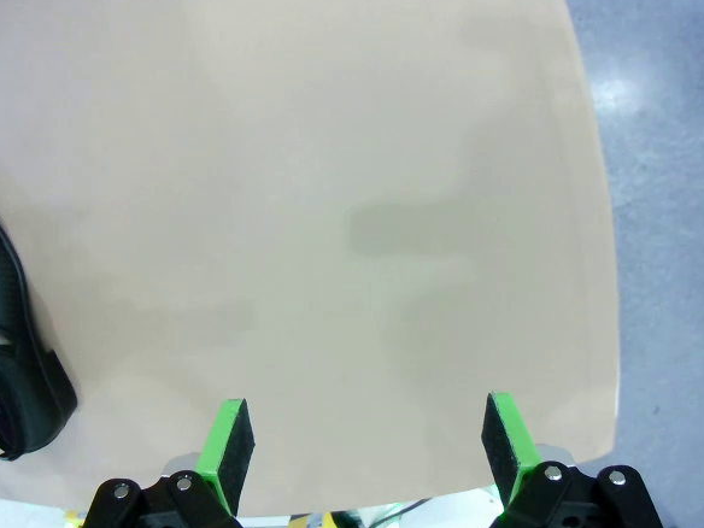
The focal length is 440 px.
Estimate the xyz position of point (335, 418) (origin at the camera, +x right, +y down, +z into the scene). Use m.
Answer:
(-0.013, 0.125, 0.339)

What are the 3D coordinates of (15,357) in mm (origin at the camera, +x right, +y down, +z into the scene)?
(-296, 78, 297)

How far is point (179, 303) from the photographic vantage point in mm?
318

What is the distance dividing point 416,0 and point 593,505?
265mm

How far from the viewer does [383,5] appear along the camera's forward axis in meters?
0.23

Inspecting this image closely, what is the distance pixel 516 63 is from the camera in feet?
0.78

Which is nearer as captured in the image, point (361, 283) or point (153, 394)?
point (361, 283)

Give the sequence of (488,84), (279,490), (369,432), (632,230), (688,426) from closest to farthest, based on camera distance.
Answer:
(488,84) < (369,432) < (279,490) < (632,230) < (688,426)

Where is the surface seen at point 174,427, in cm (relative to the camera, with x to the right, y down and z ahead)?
(-16.5, 14.9, 36.4)

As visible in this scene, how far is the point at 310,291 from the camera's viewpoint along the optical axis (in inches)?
11.93

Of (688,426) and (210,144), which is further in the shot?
(688,426)

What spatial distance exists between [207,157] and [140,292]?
12.3 centimetres

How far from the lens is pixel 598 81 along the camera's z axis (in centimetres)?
99.6

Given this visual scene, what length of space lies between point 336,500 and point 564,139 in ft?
1.19

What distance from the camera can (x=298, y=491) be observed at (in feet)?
1.23

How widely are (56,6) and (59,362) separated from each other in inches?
12.66

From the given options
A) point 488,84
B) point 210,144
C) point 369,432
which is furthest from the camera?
point 369,432

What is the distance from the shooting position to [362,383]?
0.33 metres

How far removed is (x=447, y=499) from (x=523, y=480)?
48.4 centimetres

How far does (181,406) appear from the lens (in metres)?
0.35

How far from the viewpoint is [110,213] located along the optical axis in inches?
11.72

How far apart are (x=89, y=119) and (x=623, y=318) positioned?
4.720 feet

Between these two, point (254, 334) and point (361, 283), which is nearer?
point (361, 283)
